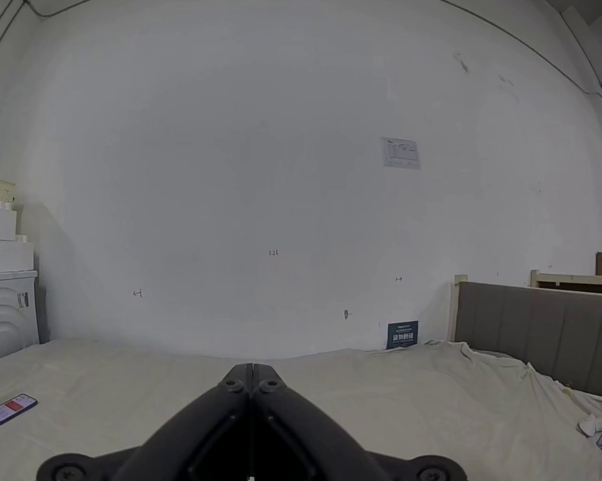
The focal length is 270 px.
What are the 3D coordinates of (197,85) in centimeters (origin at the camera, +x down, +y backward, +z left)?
(-83.6, -117.7, 51.0)

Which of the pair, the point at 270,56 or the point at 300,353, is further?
the point at 270,56

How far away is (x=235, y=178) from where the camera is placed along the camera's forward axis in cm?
117.7

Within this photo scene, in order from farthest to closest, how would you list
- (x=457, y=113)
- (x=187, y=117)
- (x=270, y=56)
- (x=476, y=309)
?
(x=457, y=113), (x=270, y=56), (x=187, y=117), (x=476, y=309)

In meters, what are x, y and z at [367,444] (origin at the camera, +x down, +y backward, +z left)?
(0.460, -0.484, -0.176)

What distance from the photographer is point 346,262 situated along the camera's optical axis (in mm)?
1230

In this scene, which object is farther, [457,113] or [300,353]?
[457,113]

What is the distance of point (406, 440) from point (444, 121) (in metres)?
1.61

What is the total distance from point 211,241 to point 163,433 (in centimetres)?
114.8

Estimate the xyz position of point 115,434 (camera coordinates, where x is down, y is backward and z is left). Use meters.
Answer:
(0.454, -0.394, 0.405)

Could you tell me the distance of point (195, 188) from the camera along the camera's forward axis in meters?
1.15

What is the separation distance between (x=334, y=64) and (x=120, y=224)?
1.44 metres

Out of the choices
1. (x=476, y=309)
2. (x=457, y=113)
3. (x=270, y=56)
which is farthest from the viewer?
(x=457, y=113)

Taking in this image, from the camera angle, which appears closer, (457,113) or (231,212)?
(231,212)

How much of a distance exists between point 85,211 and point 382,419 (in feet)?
5.04

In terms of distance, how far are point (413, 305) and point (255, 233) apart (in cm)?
86.9

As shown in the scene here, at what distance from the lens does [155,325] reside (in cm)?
106.9

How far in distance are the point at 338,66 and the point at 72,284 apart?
189.2 cm

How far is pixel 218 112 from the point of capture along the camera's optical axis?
1.19m

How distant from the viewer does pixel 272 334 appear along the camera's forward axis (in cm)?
115.0

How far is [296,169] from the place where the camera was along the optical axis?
4.015 feet

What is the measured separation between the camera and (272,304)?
45.75 inches

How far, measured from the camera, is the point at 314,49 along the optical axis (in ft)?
4.26
